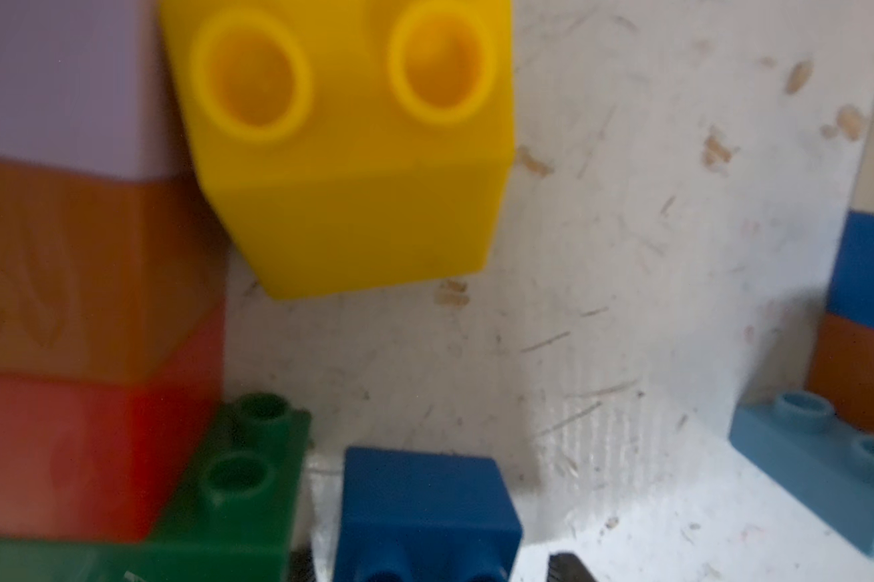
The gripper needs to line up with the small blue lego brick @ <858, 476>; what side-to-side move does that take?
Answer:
right 7.3 cm
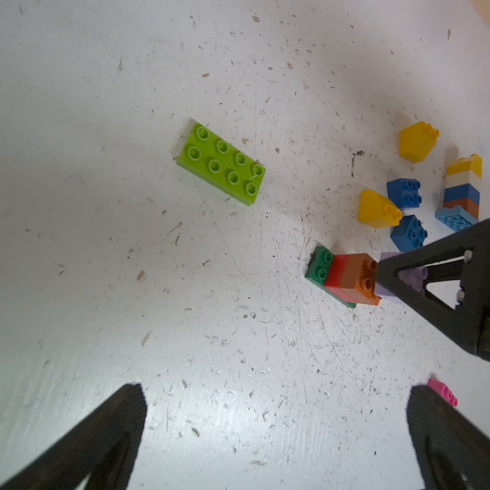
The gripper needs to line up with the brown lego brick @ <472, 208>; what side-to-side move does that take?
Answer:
right 25.9 cm
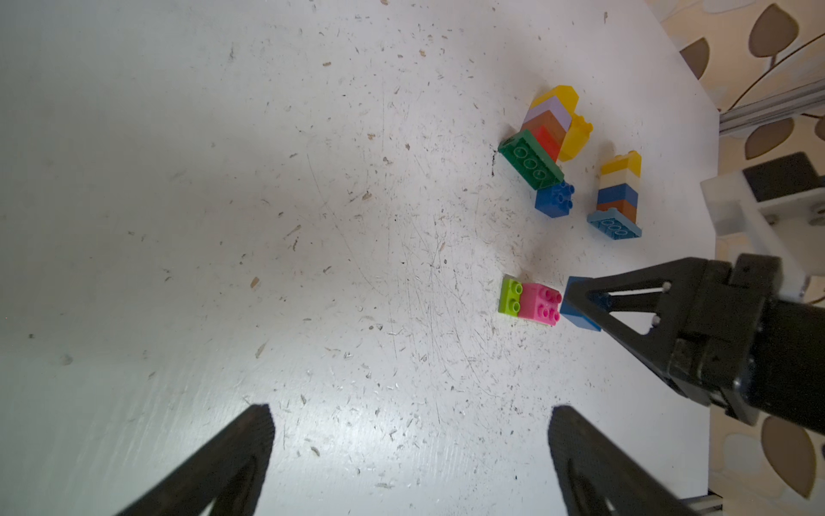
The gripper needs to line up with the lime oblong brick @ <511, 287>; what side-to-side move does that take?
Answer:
right 9.6 cm
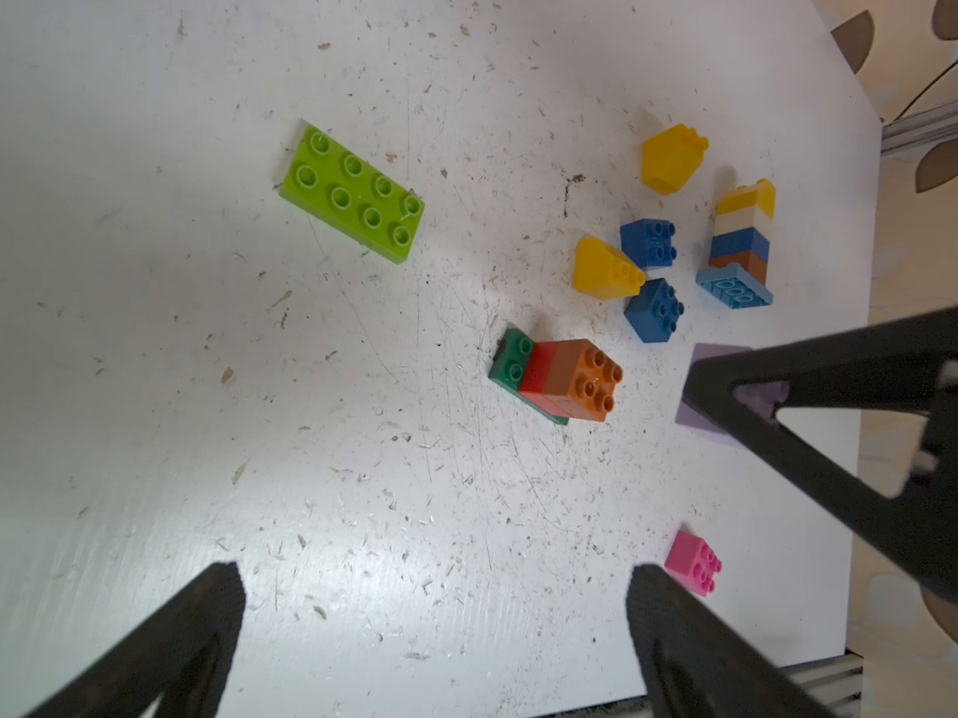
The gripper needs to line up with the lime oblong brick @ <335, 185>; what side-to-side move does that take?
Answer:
left 4.5 cm
